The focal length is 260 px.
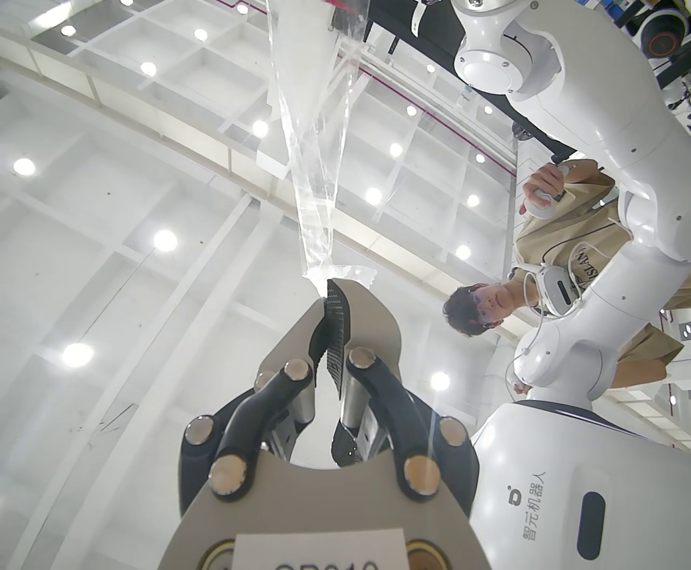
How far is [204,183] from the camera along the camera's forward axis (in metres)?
3.744

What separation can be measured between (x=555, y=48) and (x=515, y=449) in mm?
458

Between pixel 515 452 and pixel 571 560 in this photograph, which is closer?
pixel 571 560

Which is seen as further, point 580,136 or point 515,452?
point 515,452

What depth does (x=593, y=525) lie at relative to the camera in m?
0.242

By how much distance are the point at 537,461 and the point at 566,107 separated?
400 millimetres

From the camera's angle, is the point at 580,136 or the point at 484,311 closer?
the point at 580,136

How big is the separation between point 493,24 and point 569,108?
0.373ft

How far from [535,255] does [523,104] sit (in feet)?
2.234

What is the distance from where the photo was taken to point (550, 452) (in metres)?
0.300

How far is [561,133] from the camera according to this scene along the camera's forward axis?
26.2 centimetres

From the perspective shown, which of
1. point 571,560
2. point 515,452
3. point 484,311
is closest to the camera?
point 571,560

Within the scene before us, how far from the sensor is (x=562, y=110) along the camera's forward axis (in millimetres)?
240

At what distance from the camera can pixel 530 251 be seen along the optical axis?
0.806 meters

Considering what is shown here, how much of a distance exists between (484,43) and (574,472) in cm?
46.3

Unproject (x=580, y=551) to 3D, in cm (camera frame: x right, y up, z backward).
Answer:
(25.7, -26.7, -23.5)

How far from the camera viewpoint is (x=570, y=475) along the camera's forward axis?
10.81 inches

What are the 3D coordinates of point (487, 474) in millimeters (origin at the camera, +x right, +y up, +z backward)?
(216, -257, -356)

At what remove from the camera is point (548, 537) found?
255 mm

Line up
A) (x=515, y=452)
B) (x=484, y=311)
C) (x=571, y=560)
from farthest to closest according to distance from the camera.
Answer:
(x=484, y=311) > (x=515, y=452) > (x=571, y=560)

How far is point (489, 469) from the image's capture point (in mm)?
354

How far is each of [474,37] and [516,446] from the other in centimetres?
47.9

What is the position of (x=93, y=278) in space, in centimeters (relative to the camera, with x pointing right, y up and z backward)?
(-301.5, 14.9, -321.9)
